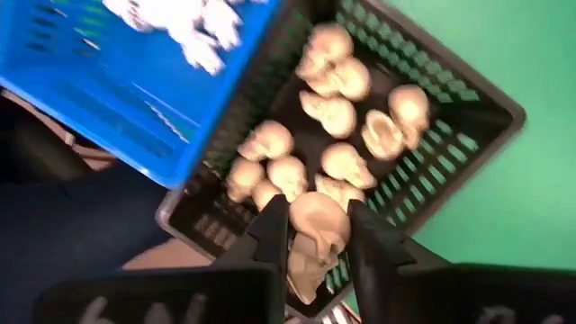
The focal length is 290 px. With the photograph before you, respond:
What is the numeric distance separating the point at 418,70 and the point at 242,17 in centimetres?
10.2

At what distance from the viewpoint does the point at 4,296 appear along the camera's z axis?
40.7cm

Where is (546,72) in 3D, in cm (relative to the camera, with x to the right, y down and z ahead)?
(13.6, -4.8, 15.2)

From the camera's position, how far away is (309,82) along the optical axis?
0.162 meters

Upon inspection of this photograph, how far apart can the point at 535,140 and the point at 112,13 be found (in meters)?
0.262

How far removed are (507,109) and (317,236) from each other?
0.093 meters

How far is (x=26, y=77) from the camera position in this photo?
6.06 inches

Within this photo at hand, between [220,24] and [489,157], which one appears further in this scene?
[220,24]

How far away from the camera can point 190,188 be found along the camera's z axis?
16.4 centimetres

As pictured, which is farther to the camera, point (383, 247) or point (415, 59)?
point (415, 59)

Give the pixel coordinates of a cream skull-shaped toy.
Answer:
(317, 235)

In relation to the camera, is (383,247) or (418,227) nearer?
(383,247)

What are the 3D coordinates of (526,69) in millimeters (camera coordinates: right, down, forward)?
(127, -50, 153)

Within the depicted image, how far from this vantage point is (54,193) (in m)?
0.466

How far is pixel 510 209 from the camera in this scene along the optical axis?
0.568ft

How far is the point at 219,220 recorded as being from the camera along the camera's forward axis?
186 mm

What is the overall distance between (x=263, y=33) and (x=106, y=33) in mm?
126

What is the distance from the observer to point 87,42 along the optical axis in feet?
0.587
